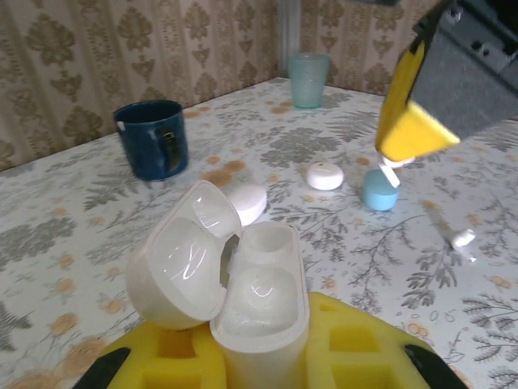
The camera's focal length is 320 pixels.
The true length of the teal cup, not its pixel size, is 11.2 centimeters.
The teal cup measures 6.8 centimeters across.
The teal cup appears at a camera distance of 59.7 centimeters.
The actual distance between the white charging case near column 251, row 295 and the teal cup near column 308, row 68 is close to 59.4 centimeters.
